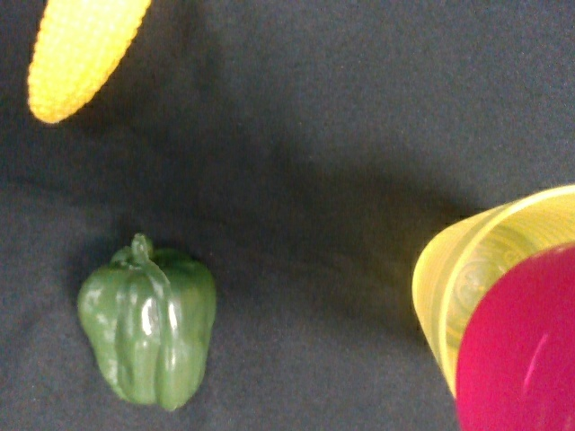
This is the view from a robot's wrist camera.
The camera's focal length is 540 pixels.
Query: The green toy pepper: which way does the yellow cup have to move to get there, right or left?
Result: Left.
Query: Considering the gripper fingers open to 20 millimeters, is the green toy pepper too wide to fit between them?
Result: Yes.
